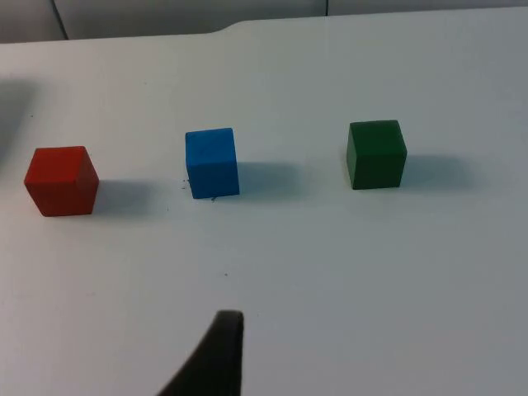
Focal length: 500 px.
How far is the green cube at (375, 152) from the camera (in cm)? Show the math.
Actual size ≈ 6.8 cm
Opposite edges: (373, 121), (378, 188)
Size in the image = √((378 − 373)² + (188 − 121)²) = 67 px
Depth = focal length × actual size ÷ size in the image = 500 × 6.8 ÷ 67 = 50.7 cm
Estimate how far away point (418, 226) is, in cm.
48.8
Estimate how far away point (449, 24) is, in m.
0.720
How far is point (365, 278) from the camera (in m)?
0.452
